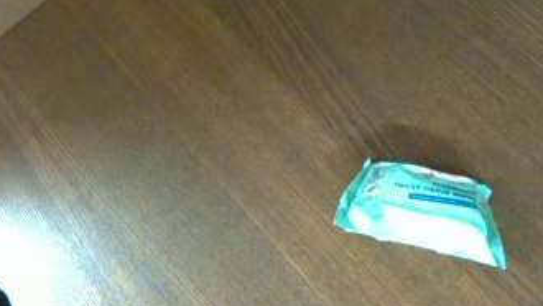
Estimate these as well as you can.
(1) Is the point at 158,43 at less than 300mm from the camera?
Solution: No.
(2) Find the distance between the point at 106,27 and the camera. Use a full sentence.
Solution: Looking through the camera, the point at 106,27 is about 522mm away.
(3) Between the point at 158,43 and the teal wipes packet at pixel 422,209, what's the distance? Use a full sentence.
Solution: The straight-line distance between the point at 158,43 and the teal wipes packet at pixel 422,209 is 288mm.
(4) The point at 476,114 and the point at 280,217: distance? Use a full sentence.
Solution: Taking depth into account, the point at 476,114 and the point at 280,217 are 187mm apart.
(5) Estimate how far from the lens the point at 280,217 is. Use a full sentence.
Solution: The z-distance from the camera to the point at 280,217 is 449mm.
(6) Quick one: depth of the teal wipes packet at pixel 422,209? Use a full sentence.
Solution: Measured from the camera, the teal wipes packet at pixel 422,209 is 382mm away.
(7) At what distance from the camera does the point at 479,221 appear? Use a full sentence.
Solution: Relative to the camera, the point at 479,221 sits at a depth of 372mm.
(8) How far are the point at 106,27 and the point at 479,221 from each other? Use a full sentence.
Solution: The estimated distance from the point at 479,221 to the point at 106,27 is 382mm.
